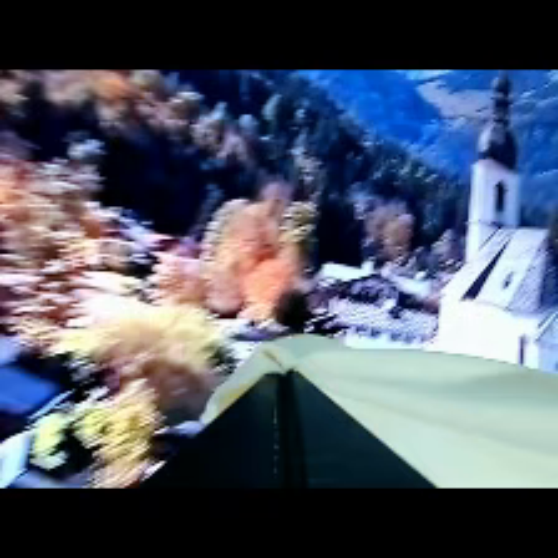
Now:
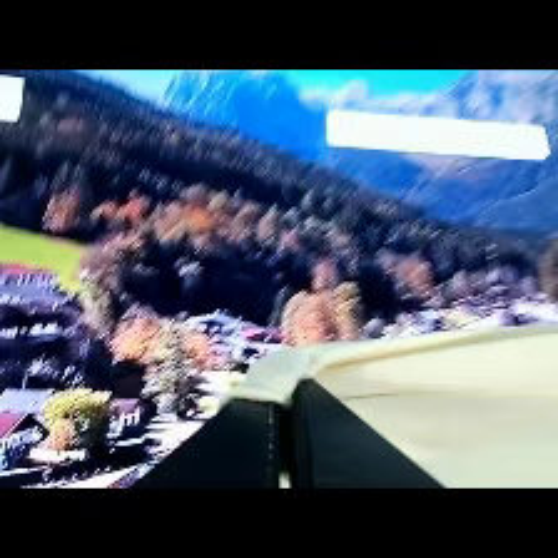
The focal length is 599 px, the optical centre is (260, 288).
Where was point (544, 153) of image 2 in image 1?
out of view
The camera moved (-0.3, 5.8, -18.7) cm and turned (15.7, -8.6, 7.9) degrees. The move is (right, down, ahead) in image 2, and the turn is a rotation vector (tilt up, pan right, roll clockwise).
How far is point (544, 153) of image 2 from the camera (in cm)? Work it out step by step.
Same point in image 1: out of view, so can't triangulate
Estimated depth ≈ 76.0 cm
